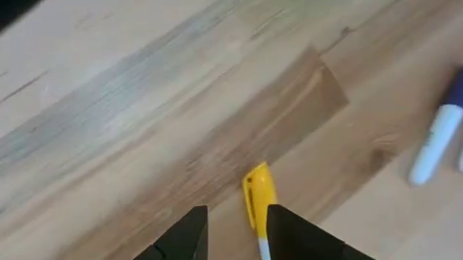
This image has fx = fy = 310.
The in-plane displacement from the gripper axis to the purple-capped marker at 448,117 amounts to 5.1 in to the right and 0.8 in up.
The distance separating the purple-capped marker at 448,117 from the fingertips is 6.1 in.
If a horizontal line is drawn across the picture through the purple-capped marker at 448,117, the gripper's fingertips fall below it.
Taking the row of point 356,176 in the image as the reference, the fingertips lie below it.
